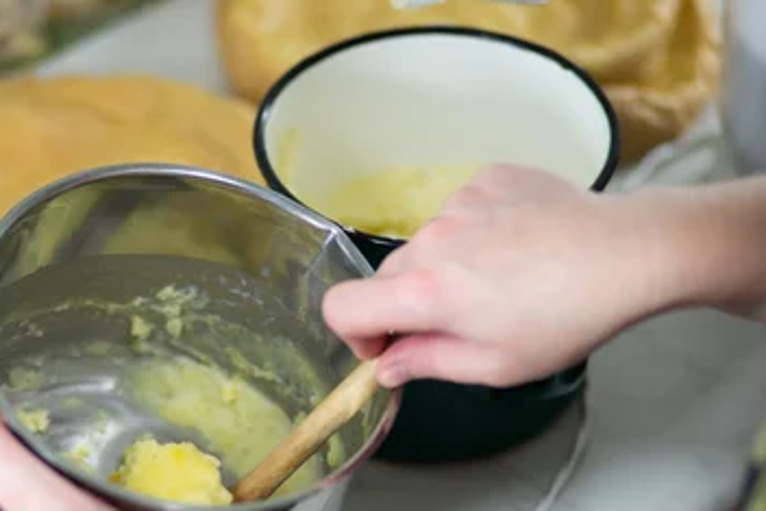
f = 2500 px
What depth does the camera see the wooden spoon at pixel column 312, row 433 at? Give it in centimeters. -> The wooden spoon at pixel column 312, row 433 sits about 98.7 cm away.
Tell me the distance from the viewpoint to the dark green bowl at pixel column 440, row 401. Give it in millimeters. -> Roughly 1097 mm.
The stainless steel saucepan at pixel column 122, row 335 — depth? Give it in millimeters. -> Roughly 1094 mm from the viewpoint.
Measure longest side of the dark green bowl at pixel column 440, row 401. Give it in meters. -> 0.194 m end to end.
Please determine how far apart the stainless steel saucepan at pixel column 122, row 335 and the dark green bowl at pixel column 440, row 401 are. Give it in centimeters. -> approx 14.2 cm
